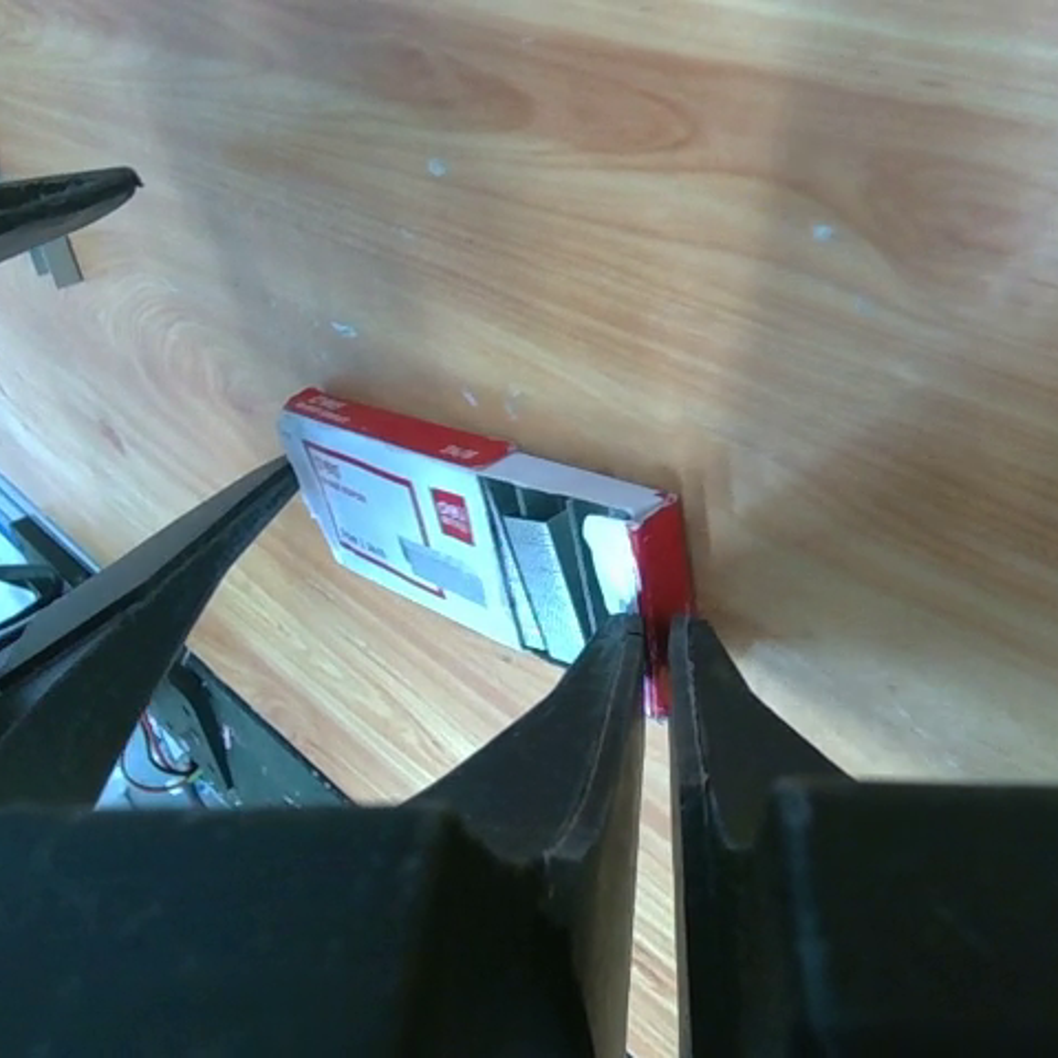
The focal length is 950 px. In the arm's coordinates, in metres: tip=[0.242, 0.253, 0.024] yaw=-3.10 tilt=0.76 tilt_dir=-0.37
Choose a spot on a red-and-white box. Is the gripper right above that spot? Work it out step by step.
Red-and-white box: pixel (510, 538)
Spot straight below the gripper: (671, 598)
Error right in the picture: about -0.026 m
Error up in the picture: about 0.007 m
Picture right, in the arm's axes = (cos(yaw), sin(yaw)) = (cos(-3.10), sin(-3.10)) = (-0.999, -0.042)
Picture up, in the arm's axes = (-sin(yaw), cos(yaw)) = (0.042, -0.999)
Move = error right * picture right + error up * picture up = -0.026 * (-0.999, -0.042) + 0.007 * (0.042, -0.999) = (0.026, -0.006) m
Target = tip + move = (0.242, 0.253) + (0.026, -0.006) = (0.268, 0.247) m
Distance to move = sqrt(0.026^2 + (-0.006)^2) = 0.027 m
Lined up (within 0.02 m)? 0.027 >= 0.02, so no
